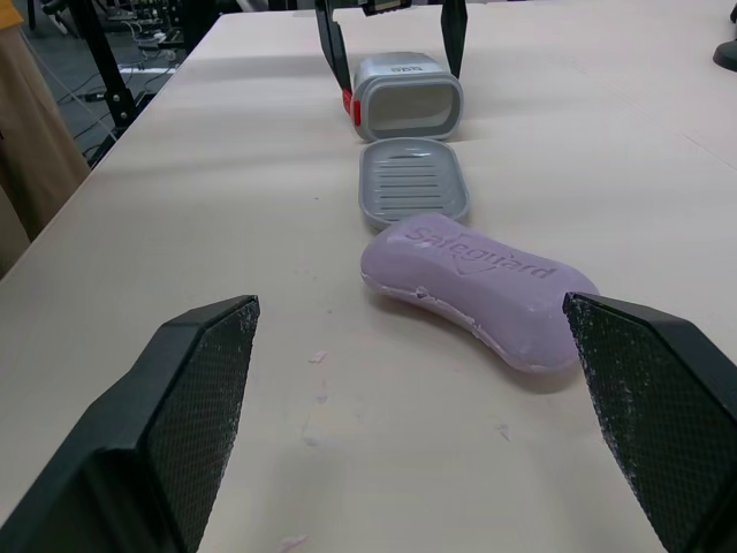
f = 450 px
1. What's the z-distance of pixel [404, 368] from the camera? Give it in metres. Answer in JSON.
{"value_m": 0.16}
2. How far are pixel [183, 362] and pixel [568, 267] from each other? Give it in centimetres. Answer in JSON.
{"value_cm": 13}
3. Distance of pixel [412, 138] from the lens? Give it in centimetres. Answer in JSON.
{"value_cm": 27}
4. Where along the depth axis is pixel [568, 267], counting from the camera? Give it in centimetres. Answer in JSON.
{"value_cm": 16}
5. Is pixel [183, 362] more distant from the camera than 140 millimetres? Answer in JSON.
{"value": false}
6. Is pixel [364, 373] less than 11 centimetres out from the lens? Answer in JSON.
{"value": false}
